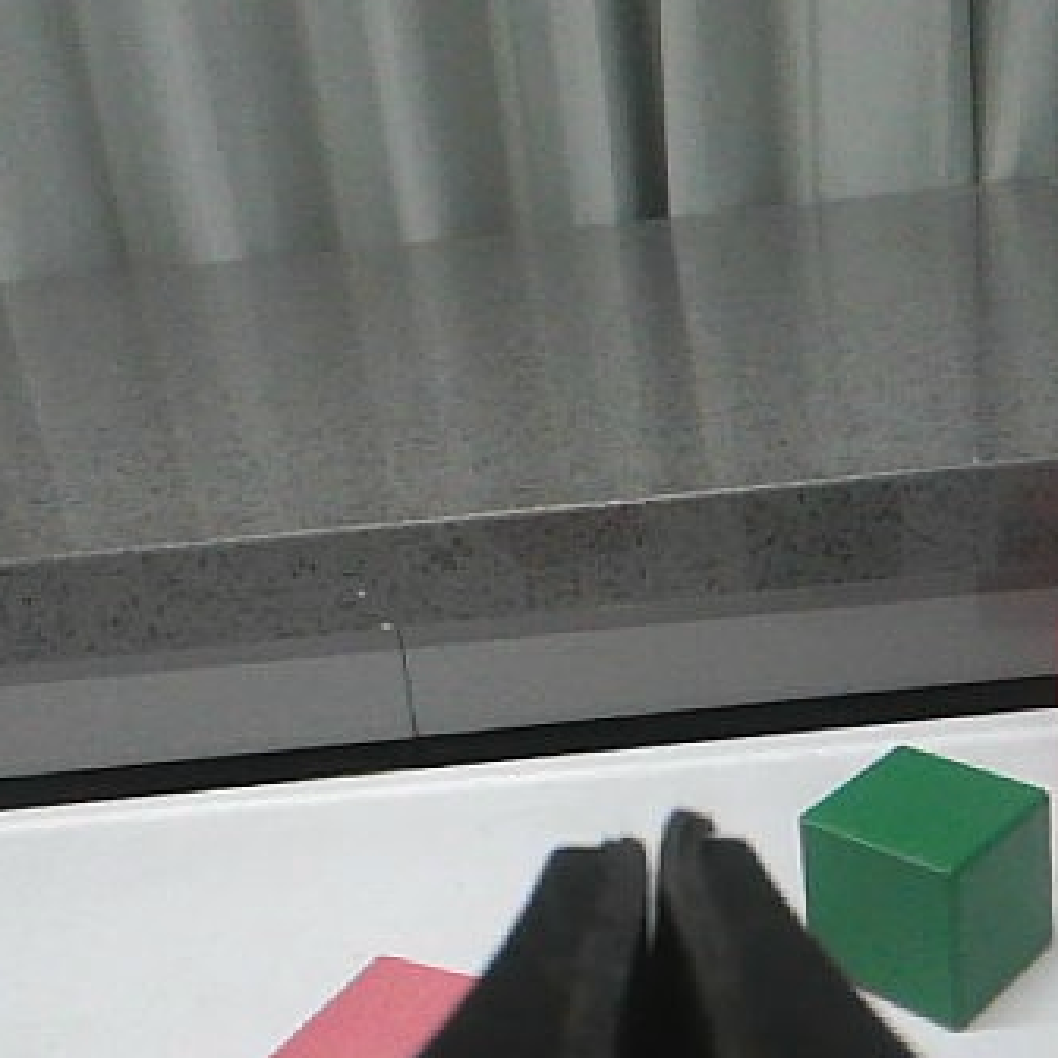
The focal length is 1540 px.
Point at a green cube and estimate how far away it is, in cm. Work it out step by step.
Location: (930, 851)
Opposite edges: (925, 754), (925, 1015)
Size in pixels = 1015 - 754 = 261 px
Actual size ≈ 7.2 cm
Depth = focal length × actual size / size in pixels = 1540 × 7.2 / 261 = 42.5 cm
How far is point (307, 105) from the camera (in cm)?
114.3
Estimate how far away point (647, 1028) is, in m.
0.110
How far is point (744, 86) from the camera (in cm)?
112.1
